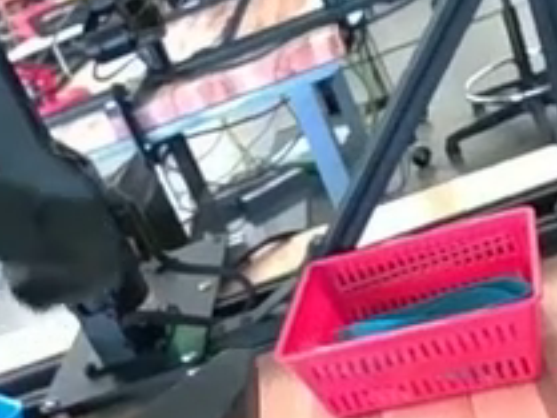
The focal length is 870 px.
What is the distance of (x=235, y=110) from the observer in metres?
1.730

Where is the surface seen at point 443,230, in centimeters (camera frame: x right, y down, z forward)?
(10.7, 1.4, 54.8)

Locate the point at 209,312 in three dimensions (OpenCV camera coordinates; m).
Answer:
(-0.050, 0.079, 0.651)

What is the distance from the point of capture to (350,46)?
167.6 cm

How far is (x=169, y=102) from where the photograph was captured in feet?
5.734

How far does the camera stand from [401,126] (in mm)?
557

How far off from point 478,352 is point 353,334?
0.097 metres

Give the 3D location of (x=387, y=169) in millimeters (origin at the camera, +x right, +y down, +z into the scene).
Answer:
(73, -26, 565)

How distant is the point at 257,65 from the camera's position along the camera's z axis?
1.686 m

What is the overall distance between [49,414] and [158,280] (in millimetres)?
159

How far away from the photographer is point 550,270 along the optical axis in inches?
22.09

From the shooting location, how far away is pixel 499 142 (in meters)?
2.822

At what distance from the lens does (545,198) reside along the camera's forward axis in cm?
61.3

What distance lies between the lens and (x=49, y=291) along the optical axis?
17.9 centimetres
